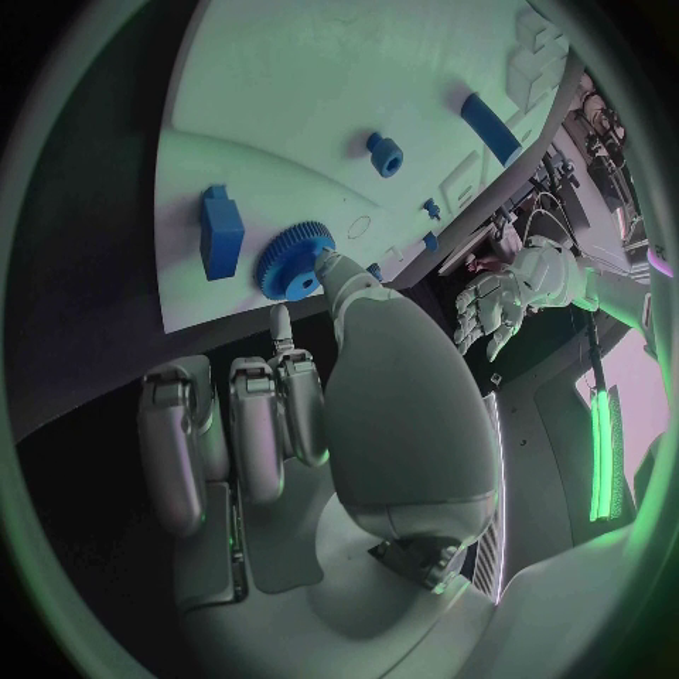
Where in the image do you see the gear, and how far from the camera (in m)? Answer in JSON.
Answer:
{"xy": [293, 262], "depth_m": 0.116}

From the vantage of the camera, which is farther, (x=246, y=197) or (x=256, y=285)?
(x=256, y=285)

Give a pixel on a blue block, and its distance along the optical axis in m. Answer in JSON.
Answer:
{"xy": [218, 231], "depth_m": 0.053}

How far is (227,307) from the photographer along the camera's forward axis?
13.8 centimetres

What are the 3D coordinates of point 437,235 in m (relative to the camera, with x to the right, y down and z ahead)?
(0.196, -0.157, 0.310)

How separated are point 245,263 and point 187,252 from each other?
0.129 ft

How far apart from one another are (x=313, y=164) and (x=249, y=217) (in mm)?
39

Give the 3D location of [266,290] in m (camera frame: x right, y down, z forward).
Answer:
(-0.045, -0.026, 0.123)

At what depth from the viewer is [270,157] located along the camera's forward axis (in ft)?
0.209

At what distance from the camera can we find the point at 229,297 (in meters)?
0.129

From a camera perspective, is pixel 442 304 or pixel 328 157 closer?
pixel 328 157

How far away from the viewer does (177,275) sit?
0.079 meters

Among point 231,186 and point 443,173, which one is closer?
point 231,186

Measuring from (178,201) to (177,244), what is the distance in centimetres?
2.0

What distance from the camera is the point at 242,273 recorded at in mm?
116

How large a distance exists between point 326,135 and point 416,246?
0.286 meters

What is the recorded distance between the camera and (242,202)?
0.243 ft

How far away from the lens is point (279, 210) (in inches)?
3.60

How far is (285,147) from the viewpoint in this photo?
5.4 cm
